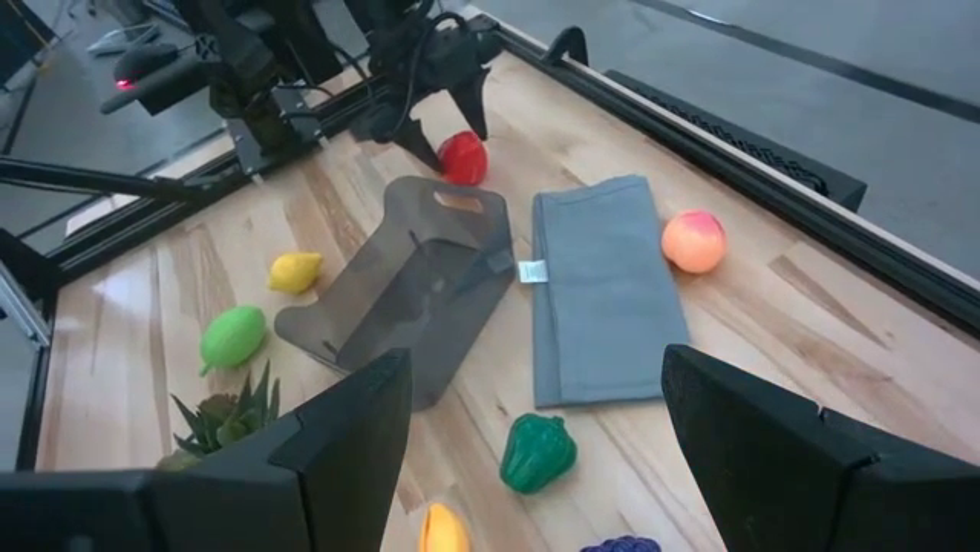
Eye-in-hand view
Question: Check whether the width of the pink-orange peach located at (695, 244) is under 5 in. Yes or no?
Answer: Yes

Question: would the yellow lemon located at (294, 270) be more than 1 in across
Yes or no?
Answer: Yes

Question: What's the camera depth reading for the grey-blue cloth located at (607, 301)?
Answer: 16.7 in

Question: Can you estimate how wide the grey-blue cloth located at (607, 301) actually is?
Answer: 4.8 in

Question: Which is closer to where the photo was taken from, the yellow lemon located at (294, 270) or the pink-orange peach located at (695, 244)?
Answer: The pink-orange peach

